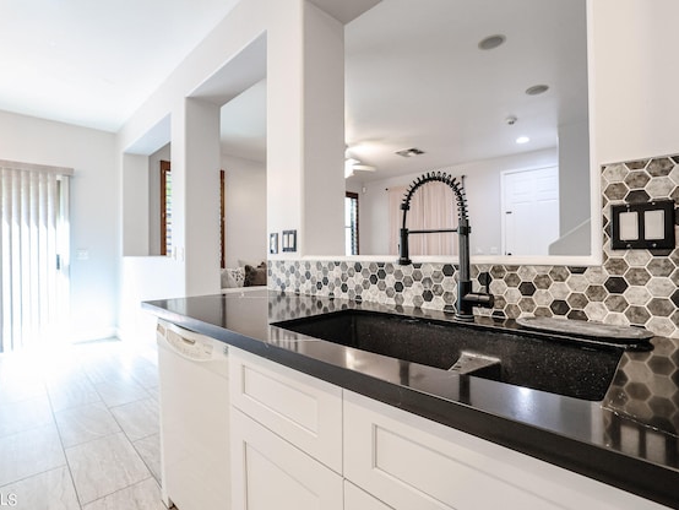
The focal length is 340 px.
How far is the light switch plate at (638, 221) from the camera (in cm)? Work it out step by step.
Opposite edges: (611, 224), (675, 224)
Physical size ≈ 15.3 cm
Size in pixels = 675 - 611 = 64 px
Depth = focal length * physical size / size in pixels = 340 * 15.3 / 64 = 81.3 cm
